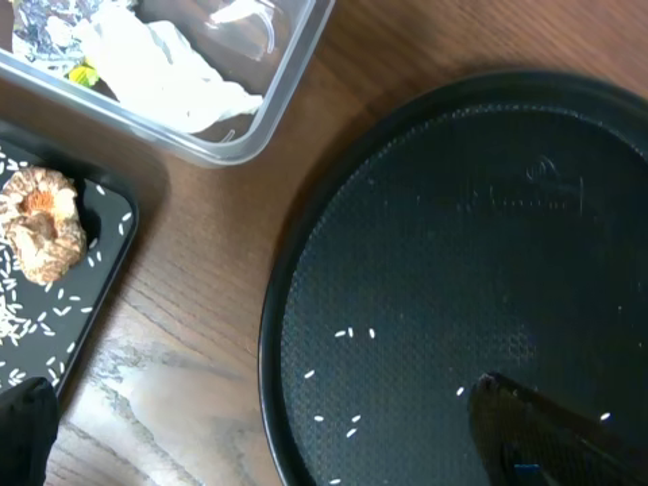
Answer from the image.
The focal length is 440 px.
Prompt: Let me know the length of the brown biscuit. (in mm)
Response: 66 millimeters

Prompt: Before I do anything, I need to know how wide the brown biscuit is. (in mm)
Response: 40 millimeters

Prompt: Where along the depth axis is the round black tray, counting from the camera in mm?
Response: 279 millimeters

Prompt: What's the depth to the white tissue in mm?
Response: 244 millimeters

